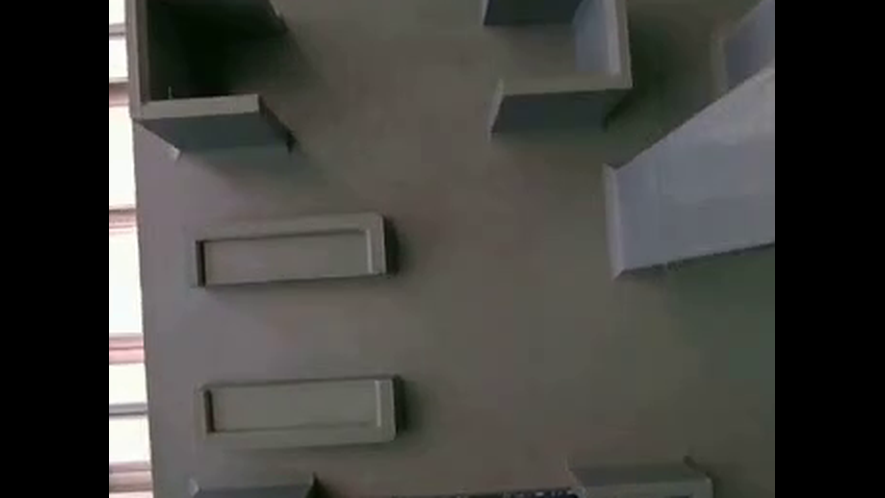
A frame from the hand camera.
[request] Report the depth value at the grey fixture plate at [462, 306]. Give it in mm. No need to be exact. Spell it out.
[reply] two hundred twenty-seven millimetres
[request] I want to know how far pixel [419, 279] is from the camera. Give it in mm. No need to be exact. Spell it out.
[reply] two hundred twenty-seven millimetres
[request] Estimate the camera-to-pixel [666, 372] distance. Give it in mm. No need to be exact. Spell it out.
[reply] two hundred twenty-eight millimetres
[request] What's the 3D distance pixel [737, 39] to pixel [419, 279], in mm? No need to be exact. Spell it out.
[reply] one hundred fourteen millimetres
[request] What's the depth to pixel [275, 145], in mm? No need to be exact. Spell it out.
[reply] two hundred twenty-seven millimetres
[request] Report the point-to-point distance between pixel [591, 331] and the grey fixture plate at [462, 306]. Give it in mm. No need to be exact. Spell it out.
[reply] thirty-nine millimetres
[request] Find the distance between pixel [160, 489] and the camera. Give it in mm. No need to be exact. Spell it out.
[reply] two hundred twenty-one millimetres
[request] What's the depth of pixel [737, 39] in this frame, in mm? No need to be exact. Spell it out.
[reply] two hundred twenty-three millimetres
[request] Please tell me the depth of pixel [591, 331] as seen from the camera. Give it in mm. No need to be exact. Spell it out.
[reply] two hundred twenty-eight millimetres
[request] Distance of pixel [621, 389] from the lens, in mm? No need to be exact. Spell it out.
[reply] two hundred twenty-seven millimetres
